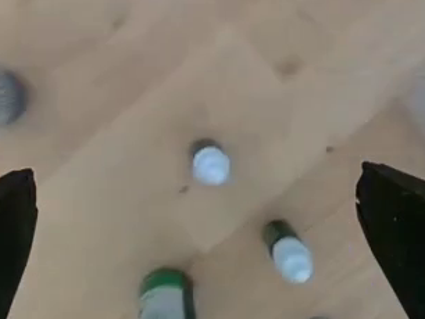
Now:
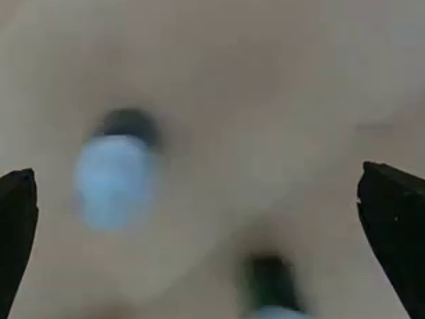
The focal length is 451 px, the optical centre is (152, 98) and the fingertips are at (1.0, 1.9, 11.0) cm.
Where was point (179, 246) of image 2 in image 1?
[231, 215]
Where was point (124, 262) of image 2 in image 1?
[199, 225]
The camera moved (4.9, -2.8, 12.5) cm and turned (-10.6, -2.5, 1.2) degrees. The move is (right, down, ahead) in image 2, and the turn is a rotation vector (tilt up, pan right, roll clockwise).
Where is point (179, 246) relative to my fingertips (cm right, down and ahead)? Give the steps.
Match in image 1: (231, 215)
Lens distortion: small
With the camera's turn undone = (231, 215) rotated by (10.6, 2.5, -1.2) degrees = (250, 128)
Shift in y = 128 − 246 = -118 px
Pixels from centre = 128 − 98 = 30 px
Depth = (focal length × move down − pixels from centre × move ahead) ÷ shift = (451 × (-2.8) − 30 × 12.5) ÷ (-118) = (-1262.8 − 375) ÷ (-118) = -1637.8 ÷ (-118) = 13.9 cm
Right of the camera = (x − centre x) × depth ÷ focal length = (179 − 152) × 13.9 ÷ 451 = 0.8 cm
Down from the camera = (y − centre y) × depth ÷ focal length = (246 − 98) × 13.9 ÷ 451 = 4.6 cm
From the fingertips = (right, down, depth) − fingertips = (0.8, 4.6, 13.9) − (1.0, 1.9, 11.0) = (-0.2, 2.7, 2.9) cm
Would the fingertips close on that exact spot? no
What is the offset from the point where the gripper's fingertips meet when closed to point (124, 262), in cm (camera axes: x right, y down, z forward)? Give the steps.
Match in image 1: (199, 225)
Lens distortion: small
With the camera's turn undone = (199, 225) rotated by (10.6, 2.5, -1.2) degrees = (219, 138)
Shift in y = 138 − 262 = -124 px
Pixels from centre = 138 − 98 = 40 px
Depth = (focal length × move down − pixels from centre × move ahead) ÷ shift = (451 × (-2.8) − 40 × 12.5) ÷ (-124) = (-1262.8 − 500) ÷ (-124) = -1762.8 ÷ (-124) = 14.2 cm
Right of the camera = (x − centre x) × depth ÷ focal length = (124 − 152) × 14.2 ÷ 451 = -0.9 cm
Down from the camera = (y − centre y) × depth ÷ focal length = (262 − 98) × 14.2 ÷ 451 = 5.2 cm
From the fingertips = (right, down, depth) − fingertips = (-0.9, 5.2, 14.2) − (1.0, 1.9, 11.0) = (-1.9, 3.3, 3.2) cm
Would the fingertips close on that exact spot? no
